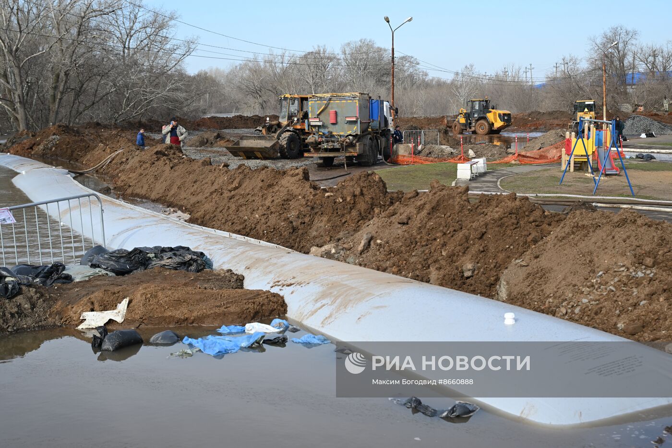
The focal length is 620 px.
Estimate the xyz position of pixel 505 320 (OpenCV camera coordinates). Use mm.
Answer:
(1542, 875, 5613)

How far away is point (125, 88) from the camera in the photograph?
46094 millimetres

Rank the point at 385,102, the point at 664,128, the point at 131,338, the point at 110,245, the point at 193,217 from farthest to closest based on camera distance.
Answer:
the point at 664,128 → the point at 385,102 → the point at 193,217 → the point at 110,245 → the point at 131,338

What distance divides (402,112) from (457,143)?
1840 inches

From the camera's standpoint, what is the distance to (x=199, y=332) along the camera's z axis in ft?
23.0

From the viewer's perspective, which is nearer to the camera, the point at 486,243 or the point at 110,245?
the point at 486,243

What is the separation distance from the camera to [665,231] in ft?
22.1

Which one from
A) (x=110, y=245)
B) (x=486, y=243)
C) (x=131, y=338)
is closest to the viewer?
(x=131, y=338)

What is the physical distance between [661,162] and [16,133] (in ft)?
117

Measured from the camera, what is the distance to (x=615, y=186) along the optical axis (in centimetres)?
1516

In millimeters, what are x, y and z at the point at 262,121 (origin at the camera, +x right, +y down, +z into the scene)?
(-6799, -9496, 57219)

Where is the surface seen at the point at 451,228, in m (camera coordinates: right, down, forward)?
(1.60, 0.07, 8.53)

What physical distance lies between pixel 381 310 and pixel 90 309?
11.7 ft

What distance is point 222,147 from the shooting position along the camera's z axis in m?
34.2

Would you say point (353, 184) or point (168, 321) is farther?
point (353, 184)

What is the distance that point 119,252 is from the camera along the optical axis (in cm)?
898

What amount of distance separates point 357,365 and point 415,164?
1718cm

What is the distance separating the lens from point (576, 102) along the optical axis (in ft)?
131

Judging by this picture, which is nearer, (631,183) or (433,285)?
(433,285)

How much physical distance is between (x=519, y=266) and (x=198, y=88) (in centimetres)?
6087

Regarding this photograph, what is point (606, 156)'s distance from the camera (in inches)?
598

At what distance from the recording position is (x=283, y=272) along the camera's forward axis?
7.95 m

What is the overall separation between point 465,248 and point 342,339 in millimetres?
2654
